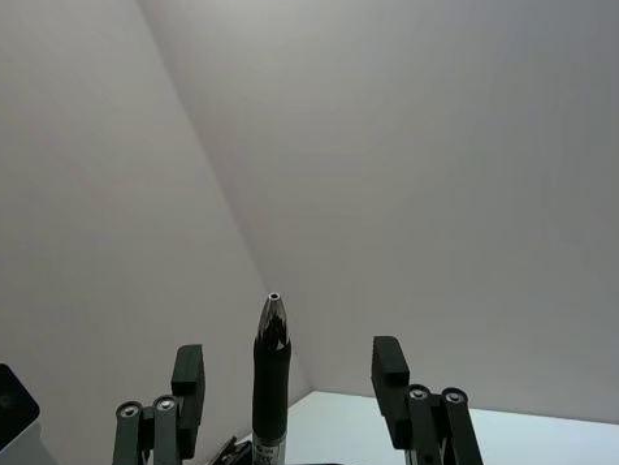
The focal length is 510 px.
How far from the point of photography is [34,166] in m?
0.682

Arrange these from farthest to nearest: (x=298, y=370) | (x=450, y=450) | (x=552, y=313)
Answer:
(x=298, y=370)
(x=552, y=313)
(x=450, y=450)

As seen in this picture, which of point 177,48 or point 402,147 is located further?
point 177,48

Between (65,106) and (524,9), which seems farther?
(65,106)

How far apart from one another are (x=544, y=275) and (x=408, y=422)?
42.1 centimetres

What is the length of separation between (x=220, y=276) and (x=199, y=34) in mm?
391

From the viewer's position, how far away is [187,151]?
84.2cm

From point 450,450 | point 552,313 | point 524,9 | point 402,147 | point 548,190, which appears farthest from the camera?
point 402,147

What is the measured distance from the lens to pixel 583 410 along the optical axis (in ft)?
1.798

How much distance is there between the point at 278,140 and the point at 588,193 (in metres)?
0.409

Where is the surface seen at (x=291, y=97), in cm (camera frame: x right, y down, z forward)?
(-2.4, -17.9, 67.0)

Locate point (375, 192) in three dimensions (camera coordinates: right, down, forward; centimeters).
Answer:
(8.0, -5.0, 63.4)

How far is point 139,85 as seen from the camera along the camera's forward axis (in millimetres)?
796

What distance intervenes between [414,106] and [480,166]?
0.303 feet

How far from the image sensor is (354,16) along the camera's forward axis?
0.545 meters

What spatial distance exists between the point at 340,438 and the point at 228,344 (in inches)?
9.27

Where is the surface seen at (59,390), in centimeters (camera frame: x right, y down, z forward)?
(-34.1, 21.4, 68.2)

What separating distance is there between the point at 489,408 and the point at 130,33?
0.750 meters

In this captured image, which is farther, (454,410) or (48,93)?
(48,93)

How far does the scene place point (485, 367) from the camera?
621mm

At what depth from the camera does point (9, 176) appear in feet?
2.166

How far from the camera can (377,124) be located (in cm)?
58.6

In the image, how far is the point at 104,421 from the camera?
72.0 centimetres
